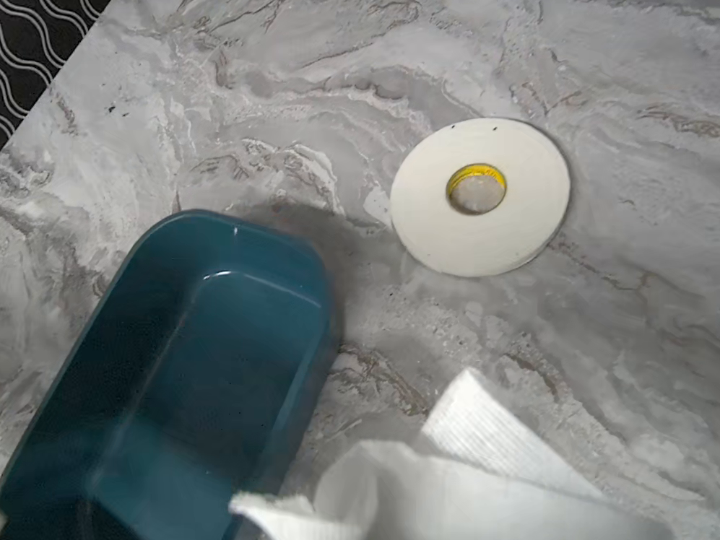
**Question:** To head to the teal tray at (x=178, y=409), should the white tape roll move down or up in the image?
a. down b. up
**Answer:** a

**Question:** From the camera's view, to reach the white tape roll, which way must the teal tray at (x=178, y=409) travel horizontally?
a. left b. right
**Answer:** b

**Question:** Is the white tape roll slimmer than 8 centimeters?
a. No b. Yes
**Answer:** a

